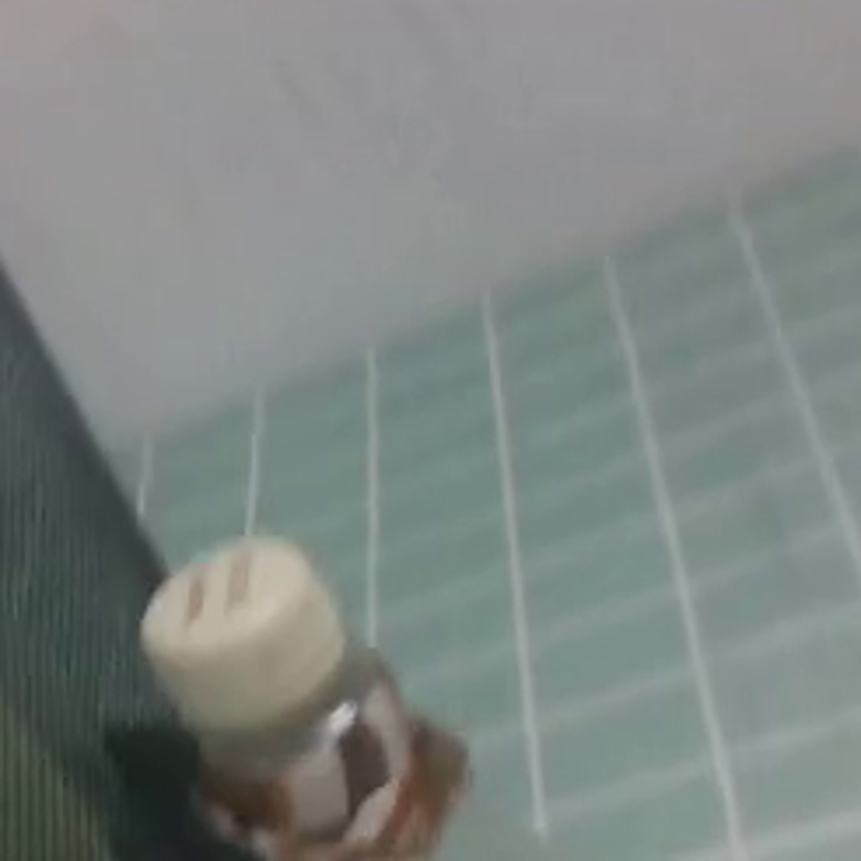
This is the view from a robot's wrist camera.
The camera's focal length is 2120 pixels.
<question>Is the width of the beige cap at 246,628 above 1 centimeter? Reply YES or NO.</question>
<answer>YES</answer>
